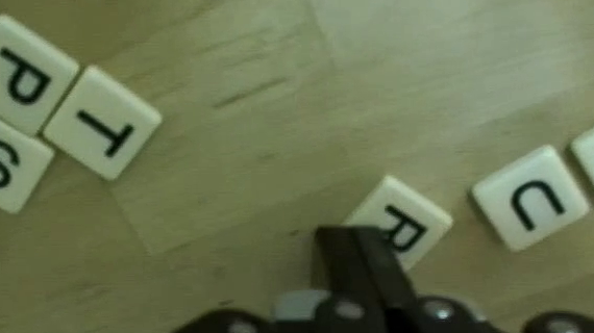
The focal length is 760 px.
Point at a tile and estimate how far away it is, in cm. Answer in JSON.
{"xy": [531, 200], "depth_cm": 16.5}
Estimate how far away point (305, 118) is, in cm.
16.1
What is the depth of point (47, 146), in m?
0.165
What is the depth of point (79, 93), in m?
0.156
